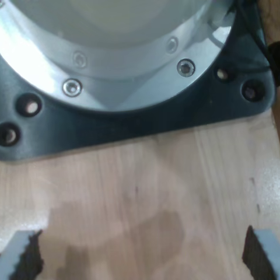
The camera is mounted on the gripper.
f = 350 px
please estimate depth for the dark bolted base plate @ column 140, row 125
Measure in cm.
16

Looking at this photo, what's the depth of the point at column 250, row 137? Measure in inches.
7

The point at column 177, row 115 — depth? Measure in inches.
7

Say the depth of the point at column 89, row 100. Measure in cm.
16

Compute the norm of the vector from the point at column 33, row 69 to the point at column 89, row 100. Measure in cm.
3

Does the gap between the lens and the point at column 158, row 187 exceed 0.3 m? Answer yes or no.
No

